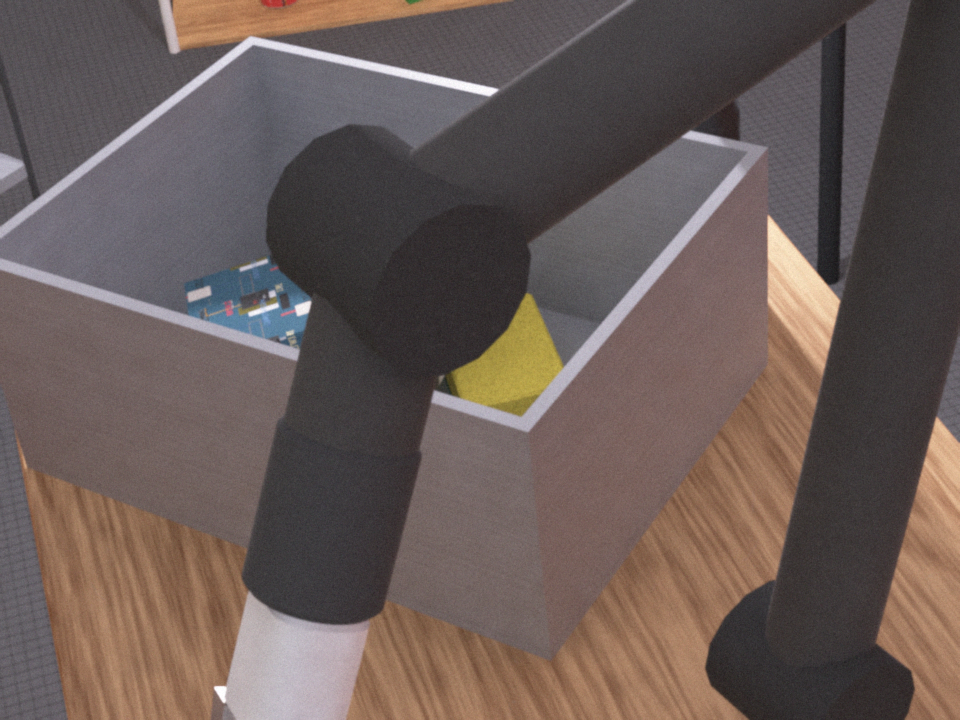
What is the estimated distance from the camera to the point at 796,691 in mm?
858

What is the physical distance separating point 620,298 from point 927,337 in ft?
1.723

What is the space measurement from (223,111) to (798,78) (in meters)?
1.634

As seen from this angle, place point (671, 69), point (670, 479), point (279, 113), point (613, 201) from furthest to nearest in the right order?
point (279, 113)
point (613, 201)
point (670, 479)
point (671, 69)

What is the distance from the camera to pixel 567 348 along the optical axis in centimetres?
129.7

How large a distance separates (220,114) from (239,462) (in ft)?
1.023

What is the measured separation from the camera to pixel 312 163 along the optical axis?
2.192ft

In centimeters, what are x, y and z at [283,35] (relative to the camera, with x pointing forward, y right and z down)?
(306.6, -32.0, -52.8)

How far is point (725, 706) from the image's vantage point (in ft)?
3.389

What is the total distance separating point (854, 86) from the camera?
2.769 metres

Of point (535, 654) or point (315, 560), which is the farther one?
point (535, 654)

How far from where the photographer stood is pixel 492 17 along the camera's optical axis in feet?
10.000

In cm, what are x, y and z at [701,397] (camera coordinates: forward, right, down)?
(117.4, 13.8, 2.3)

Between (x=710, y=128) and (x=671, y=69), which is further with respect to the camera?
(x=710, y=128)

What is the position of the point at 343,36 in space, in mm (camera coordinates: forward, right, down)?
(3044, -221, -523)

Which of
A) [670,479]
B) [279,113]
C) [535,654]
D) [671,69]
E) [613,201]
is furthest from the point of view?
[279,113]

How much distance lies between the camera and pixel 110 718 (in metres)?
1.068

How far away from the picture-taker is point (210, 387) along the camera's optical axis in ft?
3.583

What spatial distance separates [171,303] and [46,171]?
154.1 centimetres

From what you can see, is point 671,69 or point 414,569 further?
point 414,569

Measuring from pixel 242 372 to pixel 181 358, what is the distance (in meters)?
0.045

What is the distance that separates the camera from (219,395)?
1.092 meters

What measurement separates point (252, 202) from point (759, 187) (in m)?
0.403
